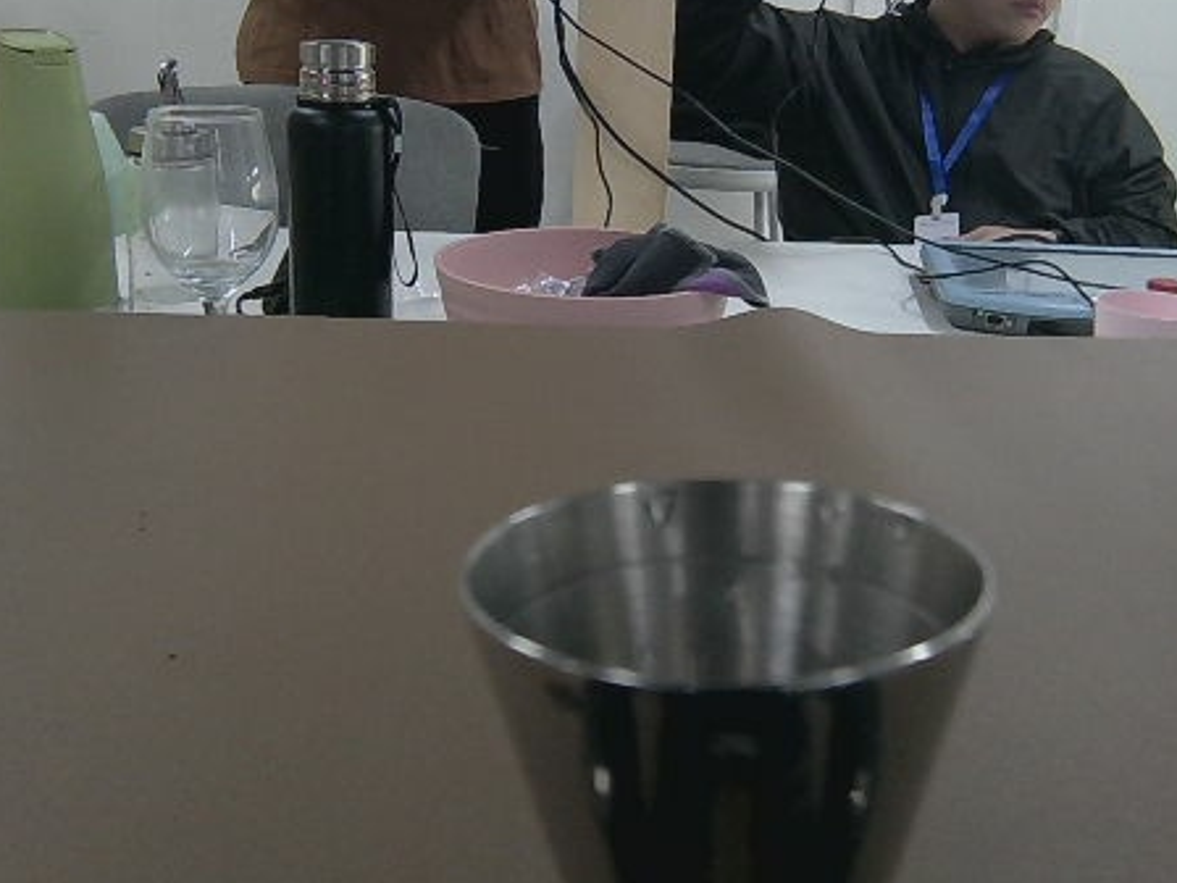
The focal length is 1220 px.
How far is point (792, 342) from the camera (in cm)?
60.0
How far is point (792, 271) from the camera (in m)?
1.20
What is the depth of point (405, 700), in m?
0.31
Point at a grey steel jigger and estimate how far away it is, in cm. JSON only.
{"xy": [729, 658], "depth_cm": 20.3}
